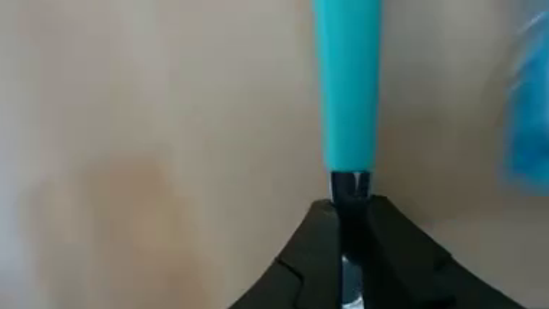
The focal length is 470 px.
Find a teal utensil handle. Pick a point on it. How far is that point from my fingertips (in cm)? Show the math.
Where the fingertips would meet: pixel (342, 218), depth ≈ 11.0 cm
Teal utensil handle: pixel (350, 33), depth ≈ 9.7 cm
Forward = object depth - fingertip depth = 9.7 - 11.0 = -1.3 cm
Right of the fingertips ≈ 0.1 cm
Down from the fingertips ≈ -4.0 cm
Distance = sqrt(forward^2 + right^2 + down^2) = sqrt((-1.3)^2 + 0.1^2 + (-4.0)^2) = 4.2 cm
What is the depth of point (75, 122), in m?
0.118
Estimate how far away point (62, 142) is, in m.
0.119
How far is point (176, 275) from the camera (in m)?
0.116
